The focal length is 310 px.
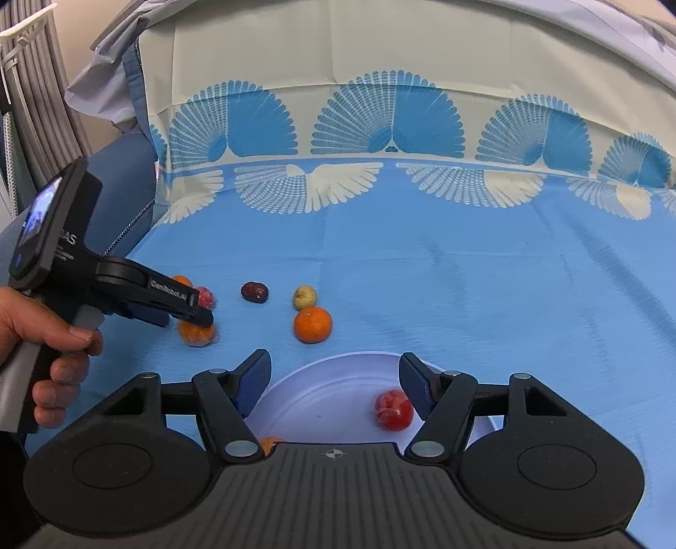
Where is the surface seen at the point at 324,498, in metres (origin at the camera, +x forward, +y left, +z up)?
(0.044, 0.002, -0.036)

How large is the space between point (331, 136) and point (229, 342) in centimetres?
39.4

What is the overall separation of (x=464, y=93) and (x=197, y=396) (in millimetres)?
576

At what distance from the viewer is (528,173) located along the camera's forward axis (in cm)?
47.4

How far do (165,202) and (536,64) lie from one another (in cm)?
76.5

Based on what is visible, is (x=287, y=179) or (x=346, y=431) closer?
(x=346, y=431)

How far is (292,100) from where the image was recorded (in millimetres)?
486

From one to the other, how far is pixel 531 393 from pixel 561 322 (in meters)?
0.262

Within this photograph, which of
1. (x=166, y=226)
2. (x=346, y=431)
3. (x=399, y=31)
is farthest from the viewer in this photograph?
(x=166, y=226)

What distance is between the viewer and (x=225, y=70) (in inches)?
17.89

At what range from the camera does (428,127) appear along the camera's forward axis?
0.490 metres

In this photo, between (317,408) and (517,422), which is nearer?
(517,422)

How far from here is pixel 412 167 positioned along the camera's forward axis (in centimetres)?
50.9

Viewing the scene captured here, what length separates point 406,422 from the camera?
0.215 meters

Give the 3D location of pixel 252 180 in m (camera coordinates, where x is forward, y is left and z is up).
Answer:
(0.552, 0.152, 0.191)

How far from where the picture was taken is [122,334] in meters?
0.332

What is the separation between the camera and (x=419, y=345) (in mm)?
281

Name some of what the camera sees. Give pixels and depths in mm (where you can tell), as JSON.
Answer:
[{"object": "round pale purple plastic plate", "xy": [338, 380], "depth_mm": 255}, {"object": "orange fruit", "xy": [271, 442]}]
